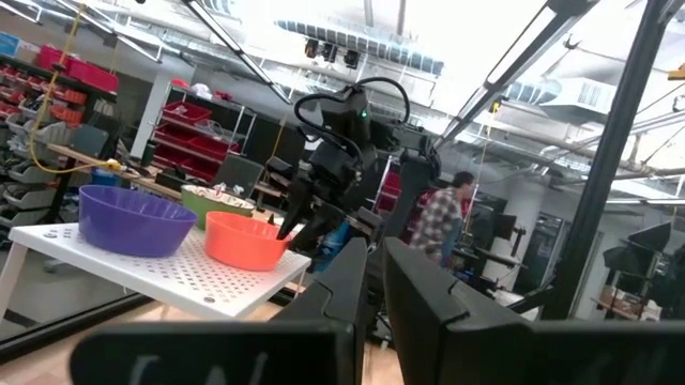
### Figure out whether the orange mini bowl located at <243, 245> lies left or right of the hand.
That's left.

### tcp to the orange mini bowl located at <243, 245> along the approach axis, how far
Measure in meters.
0.279m forward.

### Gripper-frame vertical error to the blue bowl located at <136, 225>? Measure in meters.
The up/down move of the end effector in its own frame that lines it up with the blue bowl located at <136, 225> is 0.087m down.

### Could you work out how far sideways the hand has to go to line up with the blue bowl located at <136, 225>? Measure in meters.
Approximately 0.216m to the left.

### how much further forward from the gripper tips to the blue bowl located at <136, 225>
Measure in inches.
8.3in or so.

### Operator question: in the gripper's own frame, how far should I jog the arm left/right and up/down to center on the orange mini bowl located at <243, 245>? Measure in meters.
Move the gripper 0.135m to the left and 0.145m down.

